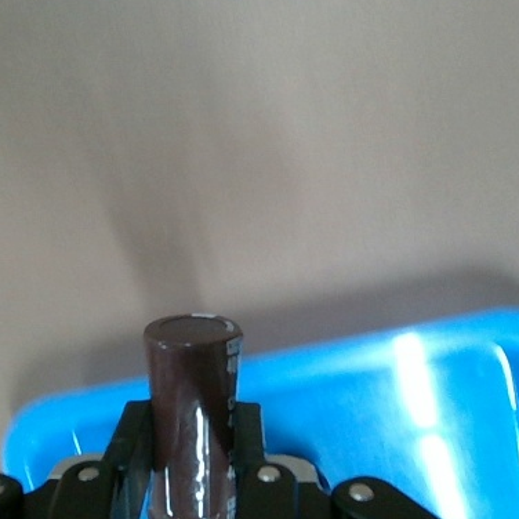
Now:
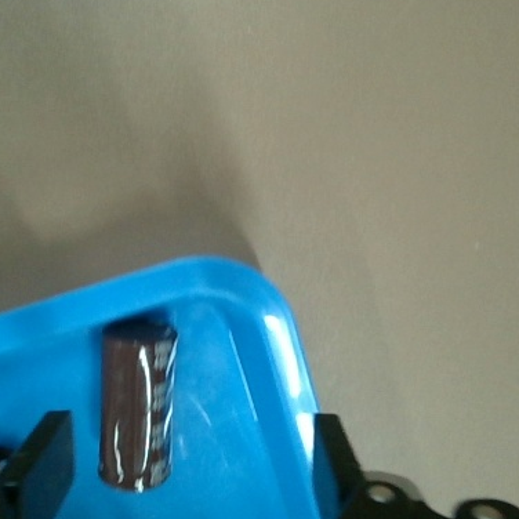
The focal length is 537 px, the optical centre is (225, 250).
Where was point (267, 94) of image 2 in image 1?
out of view
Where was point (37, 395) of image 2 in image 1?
[330, 414]
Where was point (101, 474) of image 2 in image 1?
hidden
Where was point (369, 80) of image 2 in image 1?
out of view
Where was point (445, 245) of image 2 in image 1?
out of view
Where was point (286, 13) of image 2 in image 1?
out of view
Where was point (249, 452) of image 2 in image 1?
[514, 492]
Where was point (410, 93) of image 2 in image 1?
out of view
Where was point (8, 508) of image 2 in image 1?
on the gripper
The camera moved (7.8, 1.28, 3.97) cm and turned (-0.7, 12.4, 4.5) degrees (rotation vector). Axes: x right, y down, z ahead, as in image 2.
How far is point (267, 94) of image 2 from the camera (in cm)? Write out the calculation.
Same point in image 1: out of view, so can't triangulate
Depth ~ 21.2 cm
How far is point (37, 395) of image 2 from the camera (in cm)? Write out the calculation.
Same point in image 1: (330, 414)
Lens distortion: small
Without the rotation = (330, 414) rotated by (0.7, -12.4, -4.5) degrees = (224, 400)
Shift in x = 224 - 37 = 187 px
Pixels from centre = 224 - 225 = -1 px
Depth = (focal length * move right - pixels from centre * move ahead) / shift = (537 * 7.8 - (-1) * 3.97) / 187 = (4188.6 - (-3.97)) / 187 = 4192.57 / 187 = 22.4 cm
